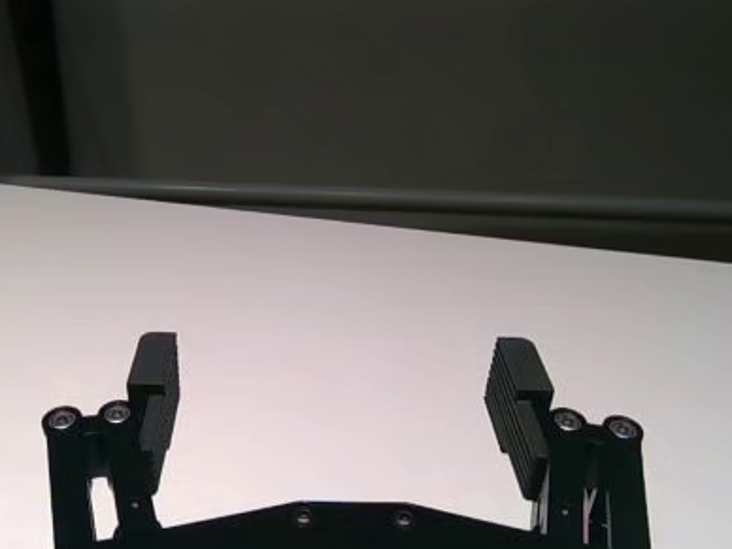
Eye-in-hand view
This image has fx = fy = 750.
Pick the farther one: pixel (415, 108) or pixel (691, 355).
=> pixel (415, 108)
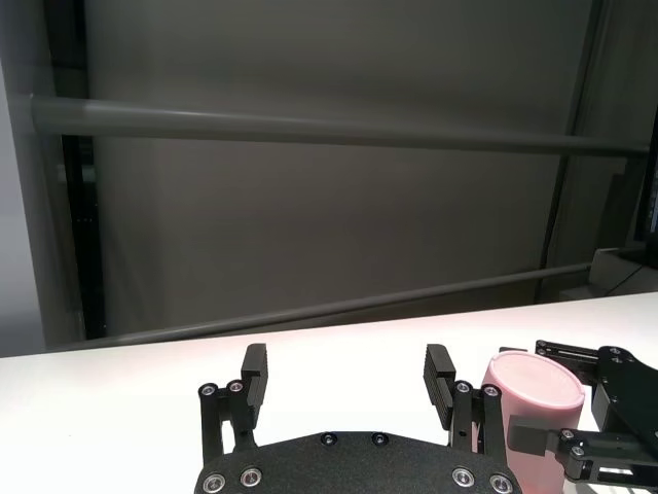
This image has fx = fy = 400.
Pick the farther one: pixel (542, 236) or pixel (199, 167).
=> pixel (542, 236)
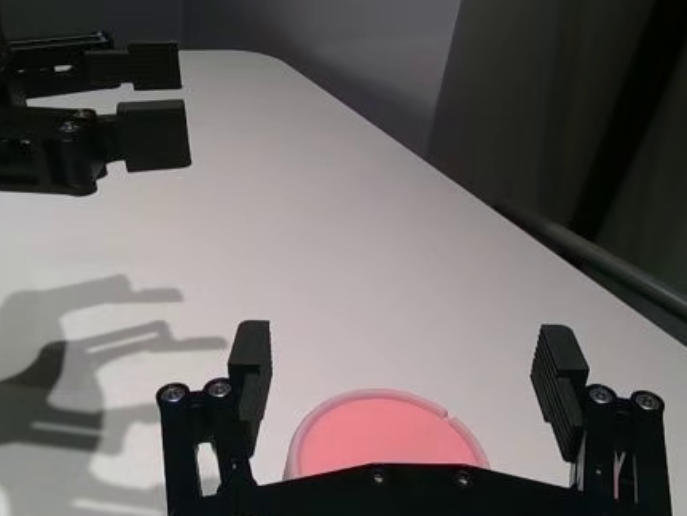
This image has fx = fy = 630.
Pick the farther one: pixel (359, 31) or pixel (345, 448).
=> pixel (359, 31)
